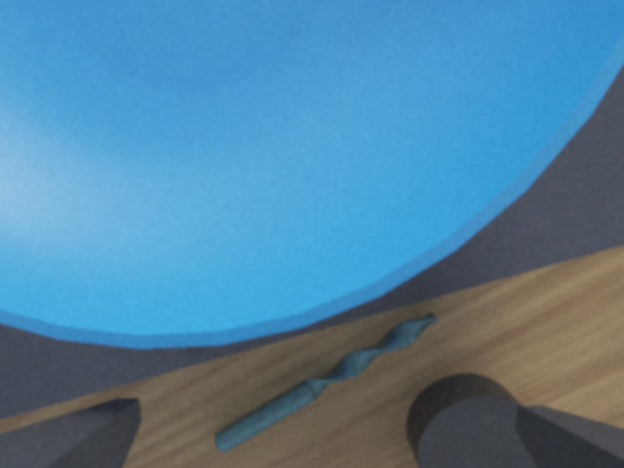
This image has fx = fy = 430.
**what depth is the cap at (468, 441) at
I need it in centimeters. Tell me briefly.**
The estimated depth of the cap at (468, 441) from the camera is 12.5 cm.

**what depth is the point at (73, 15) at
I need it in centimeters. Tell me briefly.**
The estimated depth of the point at (73, 15) from the camera is 11.3 cm.

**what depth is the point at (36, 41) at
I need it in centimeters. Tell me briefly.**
The estimated depth of the point at (36, 41) from the camera is 11.3 cm.

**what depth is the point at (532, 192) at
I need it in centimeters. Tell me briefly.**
The estimated depth of the point at (532, 192) from the camera is 12.9 cm.

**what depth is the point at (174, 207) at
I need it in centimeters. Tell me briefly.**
The estimated depth of the point at (174, 207) from the camera is 11.1 cm.

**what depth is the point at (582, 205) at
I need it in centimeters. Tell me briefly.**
The estimated depth of the point at (582, 205) from the camera is 13.0 cm.

